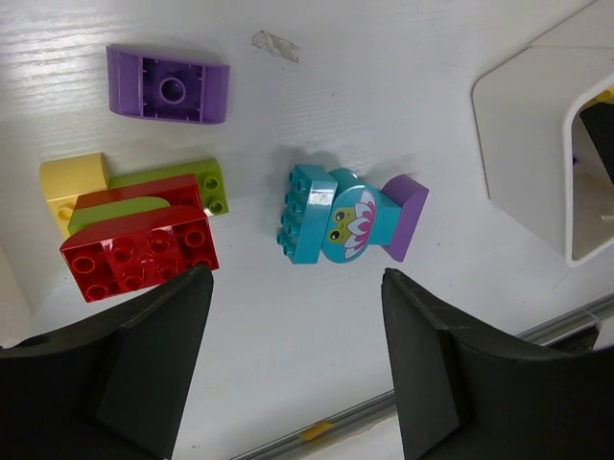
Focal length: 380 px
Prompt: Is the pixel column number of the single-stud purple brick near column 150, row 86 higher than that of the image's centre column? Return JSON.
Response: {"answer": "no"}

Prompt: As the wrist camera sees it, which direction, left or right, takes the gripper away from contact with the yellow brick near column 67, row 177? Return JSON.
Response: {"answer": "right"}

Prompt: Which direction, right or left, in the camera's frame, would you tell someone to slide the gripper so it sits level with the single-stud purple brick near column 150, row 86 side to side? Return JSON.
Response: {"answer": "left"}

